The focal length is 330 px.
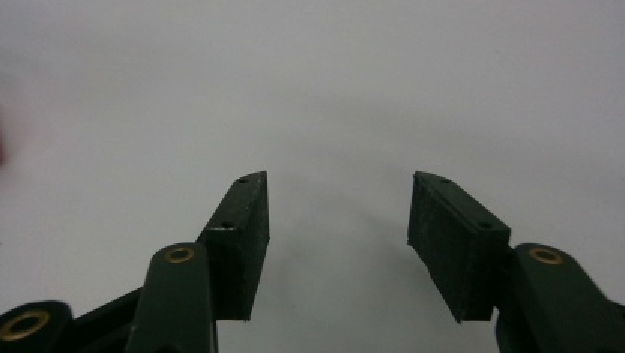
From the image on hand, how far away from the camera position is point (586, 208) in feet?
0.407

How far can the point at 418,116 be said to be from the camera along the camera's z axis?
147 millimetres

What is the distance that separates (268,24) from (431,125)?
0.107 m

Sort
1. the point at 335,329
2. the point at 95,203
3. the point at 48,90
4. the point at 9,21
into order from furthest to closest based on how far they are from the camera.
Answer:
1. the point at 9,21
2. the point at 48,90
3. the point at 95,203
4. the point at 335,329

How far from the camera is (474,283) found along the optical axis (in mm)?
67

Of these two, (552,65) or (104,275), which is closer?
(104,275)

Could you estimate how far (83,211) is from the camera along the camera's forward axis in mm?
121

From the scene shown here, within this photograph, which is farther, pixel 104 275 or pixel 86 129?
pixel 86 129

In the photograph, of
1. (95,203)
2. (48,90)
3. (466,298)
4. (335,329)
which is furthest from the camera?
(48,90)

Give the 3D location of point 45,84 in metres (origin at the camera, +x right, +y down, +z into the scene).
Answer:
(-0.129, -0.044, 0.157)

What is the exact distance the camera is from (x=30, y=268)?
11.0 cm

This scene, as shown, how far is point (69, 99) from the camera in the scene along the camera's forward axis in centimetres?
15.1

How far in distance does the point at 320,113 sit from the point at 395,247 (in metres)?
0.068

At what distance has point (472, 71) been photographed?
0.164 m

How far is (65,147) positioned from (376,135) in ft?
0.434

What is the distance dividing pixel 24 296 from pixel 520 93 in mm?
215

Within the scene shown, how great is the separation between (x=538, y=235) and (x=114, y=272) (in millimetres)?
149

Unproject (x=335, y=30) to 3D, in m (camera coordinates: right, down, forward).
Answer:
(0.013, -0.081, 0.180)

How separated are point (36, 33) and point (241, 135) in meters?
0.140

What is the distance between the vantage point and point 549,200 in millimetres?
125

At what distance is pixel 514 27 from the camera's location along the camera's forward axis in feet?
0.601

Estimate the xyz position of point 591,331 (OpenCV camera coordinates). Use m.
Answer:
(0.039, 0.022, 0.046)

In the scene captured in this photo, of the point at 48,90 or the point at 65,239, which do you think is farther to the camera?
the point at 48,90
